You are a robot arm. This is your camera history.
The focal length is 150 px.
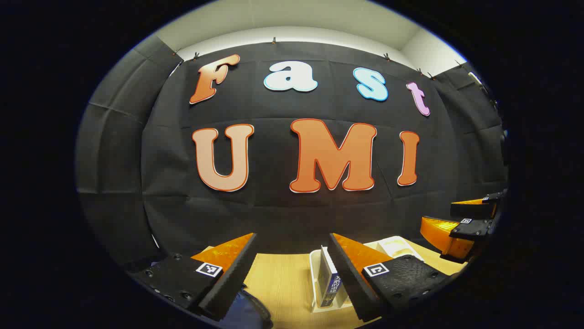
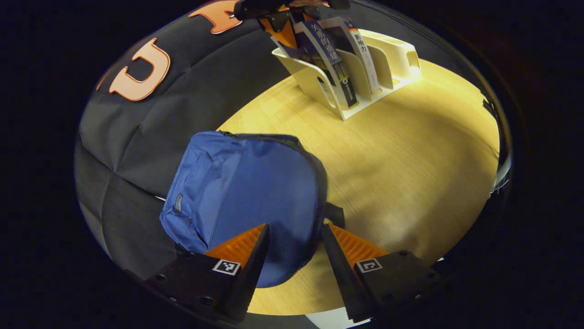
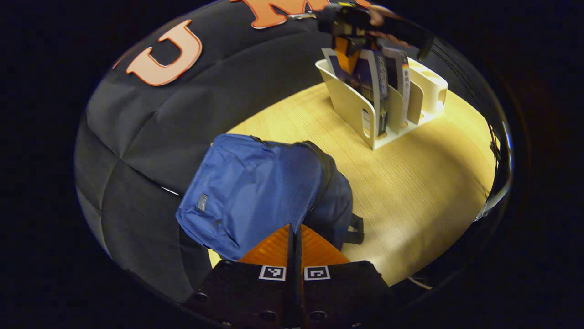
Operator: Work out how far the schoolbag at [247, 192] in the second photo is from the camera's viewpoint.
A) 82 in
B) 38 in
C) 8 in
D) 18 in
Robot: C
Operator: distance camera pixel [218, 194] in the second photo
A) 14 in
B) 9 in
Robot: B
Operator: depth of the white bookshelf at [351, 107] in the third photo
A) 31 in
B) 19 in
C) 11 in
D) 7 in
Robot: C
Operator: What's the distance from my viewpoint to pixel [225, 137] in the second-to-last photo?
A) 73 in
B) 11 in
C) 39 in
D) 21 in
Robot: B
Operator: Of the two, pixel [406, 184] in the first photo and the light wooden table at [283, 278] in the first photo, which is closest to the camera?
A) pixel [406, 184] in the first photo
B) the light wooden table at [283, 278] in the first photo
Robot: B
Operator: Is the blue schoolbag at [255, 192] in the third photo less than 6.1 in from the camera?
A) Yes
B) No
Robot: B
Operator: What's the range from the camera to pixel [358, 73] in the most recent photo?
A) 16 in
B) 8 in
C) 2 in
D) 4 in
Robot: B
